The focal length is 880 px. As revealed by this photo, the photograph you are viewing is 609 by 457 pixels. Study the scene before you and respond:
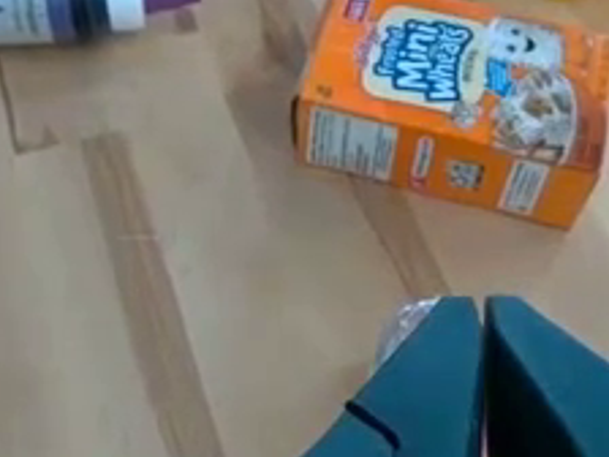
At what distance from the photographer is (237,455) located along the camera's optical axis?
312 mm

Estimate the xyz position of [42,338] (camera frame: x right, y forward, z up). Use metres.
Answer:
(-0.092, 0.332, -0.039)

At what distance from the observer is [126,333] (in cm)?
33.4

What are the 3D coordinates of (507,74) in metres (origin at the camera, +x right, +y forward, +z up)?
(0.081, 0.346, 0.062)

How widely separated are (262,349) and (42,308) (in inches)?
3.21

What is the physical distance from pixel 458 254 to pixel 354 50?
0.092 metres

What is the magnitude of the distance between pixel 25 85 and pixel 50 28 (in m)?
0.027

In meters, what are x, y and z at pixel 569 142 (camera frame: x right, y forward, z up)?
(0.102, 0.330, 0.033)

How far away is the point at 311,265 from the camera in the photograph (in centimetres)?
35.0

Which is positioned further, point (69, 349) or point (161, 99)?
point (161, 99)

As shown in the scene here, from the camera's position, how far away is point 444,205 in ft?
1.200

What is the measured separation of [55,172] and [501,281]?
0.183 metres

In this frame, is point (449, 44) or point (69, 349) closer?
point (69, 349)

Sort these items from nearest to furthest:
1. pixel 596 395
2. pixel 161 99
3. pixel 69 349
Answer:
pixel 596 395
pixel 69 349
pixel 161 99

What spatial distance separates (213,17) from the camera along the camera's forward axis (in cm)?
41.1

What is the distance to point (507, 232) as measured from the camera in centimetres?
36.0

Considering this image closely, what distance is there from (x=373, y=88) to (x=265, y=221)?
69 millimetres

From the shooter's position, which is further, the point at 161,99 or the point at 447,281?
the point at 161,99

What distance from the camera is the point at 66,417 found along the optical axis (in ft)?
1.043

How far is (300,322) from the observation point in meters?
0.338

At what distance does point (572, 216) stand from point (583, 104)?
0.046 meters

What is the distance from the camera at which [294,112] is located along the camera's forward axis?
0.348 metres

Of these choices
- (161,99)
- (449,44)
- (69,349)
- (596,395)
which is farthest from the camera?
(161,99)
